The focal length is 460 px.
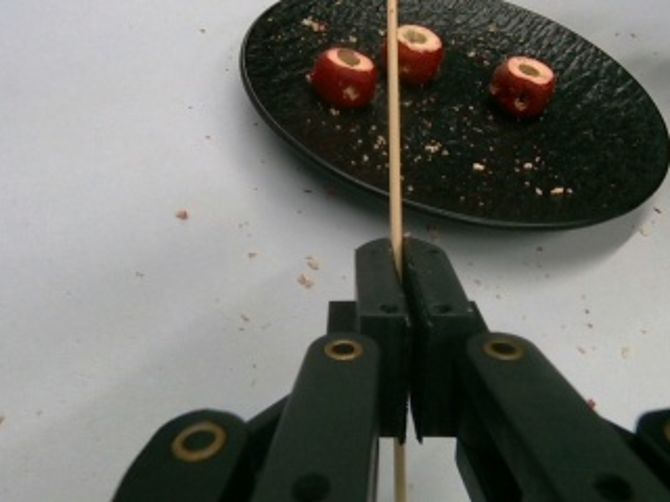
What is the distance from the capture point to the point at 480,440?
6.9 cm

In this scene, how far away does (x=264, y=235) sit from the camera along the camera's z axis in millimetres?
173

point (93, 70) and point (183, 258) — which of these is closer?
point (183, 258)

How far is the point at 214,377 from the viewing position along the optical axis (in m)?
0.136

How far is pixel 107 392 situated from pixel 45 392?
0.017 metres

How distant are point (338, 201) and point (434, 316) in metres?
0.119

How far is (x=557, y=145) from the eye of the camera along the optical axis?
0.214 m

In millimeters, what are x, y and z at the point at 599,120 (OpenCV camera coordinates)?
(135, -67, 226)

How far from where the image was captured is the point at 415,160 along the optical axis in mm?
193

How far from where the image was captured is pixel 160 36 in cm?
25.2

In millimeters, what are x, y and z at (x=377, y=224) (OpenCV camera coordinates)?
(17, -10, 182)

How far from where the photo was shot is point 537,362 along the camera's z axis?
6.6 centimetres

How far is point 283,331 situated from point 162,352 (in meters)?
0.037

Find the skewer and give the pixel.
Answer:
(392, 126)

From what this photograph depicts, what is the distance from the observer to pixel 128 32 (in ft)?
0.825

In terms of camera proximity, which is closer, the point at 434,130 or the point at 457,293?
the point at 457,293

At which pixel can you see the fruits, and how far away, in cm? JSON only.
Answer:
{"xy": [344, 74], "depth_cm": 19.9}

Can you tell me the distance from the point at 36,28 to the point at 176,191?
5.81 inches

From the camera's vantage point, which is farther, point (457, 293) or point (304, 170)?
point (304, 170)
